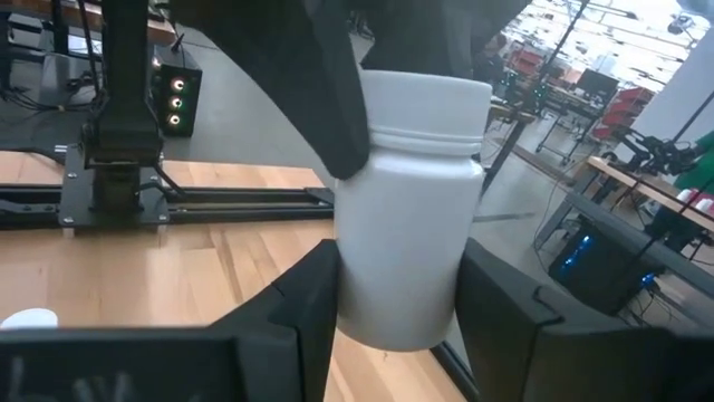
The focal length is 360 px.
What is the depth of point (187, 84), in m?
2.359
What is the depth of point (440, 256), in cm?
9.2
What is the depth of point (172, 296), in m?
0.442
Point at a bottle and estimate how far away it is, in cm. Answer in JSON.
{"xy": [407, 200], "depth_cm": 8.7}
